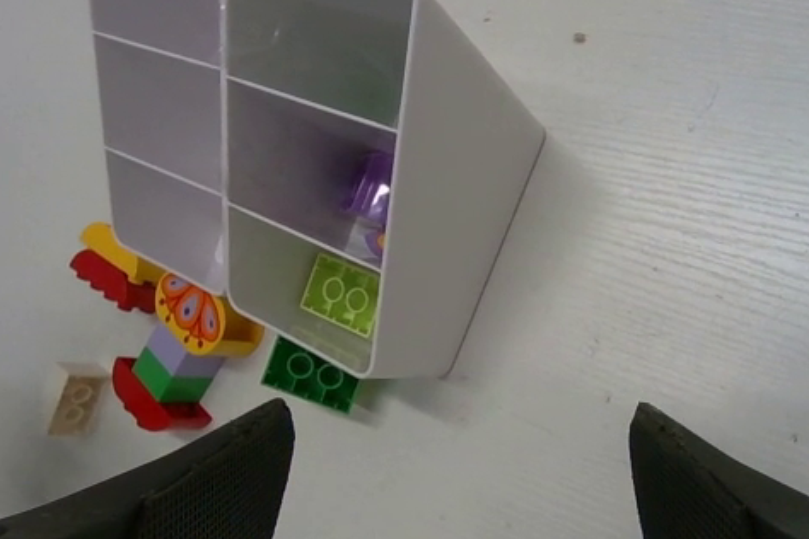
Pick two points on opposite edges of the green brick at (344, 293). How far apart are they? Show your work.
Real size ≈ 3.3 cm
Opposite edges: (334, 322), (355, 265)
Size in the image = sqrt((355 - 334)^2 + (322 - 265)^2) = 61 px
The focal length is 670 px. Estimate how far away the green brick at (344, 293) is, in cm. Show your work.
Depth = focal length * real size / size in the image = 670 * 3.3 / 61 = 36.2 cm
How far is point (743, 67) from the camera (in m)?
0.30
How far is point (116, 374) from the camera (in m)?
0.41
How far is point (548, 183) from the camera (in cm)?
33.6
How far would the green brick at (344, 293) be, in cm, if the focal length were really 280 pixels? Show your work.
Depth = focal length * real size / size in the image = 280 * 3.3 / 61 = 15.1 cm
